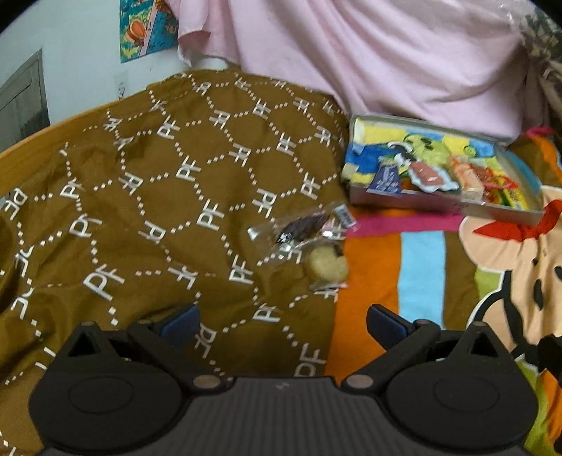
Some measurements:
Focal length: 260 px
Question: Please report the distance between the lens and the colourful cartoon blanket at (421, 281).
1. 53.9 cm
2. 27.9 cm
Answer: 2. 27.9 cm

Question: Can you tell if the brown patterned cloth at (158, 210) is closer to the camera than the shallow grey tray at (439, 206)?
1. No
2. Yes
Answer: 2. Yes

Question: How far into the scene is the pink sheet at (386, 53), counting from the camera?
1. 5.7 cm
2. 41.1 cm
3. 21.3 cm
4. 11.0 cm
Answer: 2. 41.1 cm

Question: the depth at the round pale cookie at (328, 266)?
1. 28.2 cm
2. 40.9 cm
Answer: 1. 28.2 cm

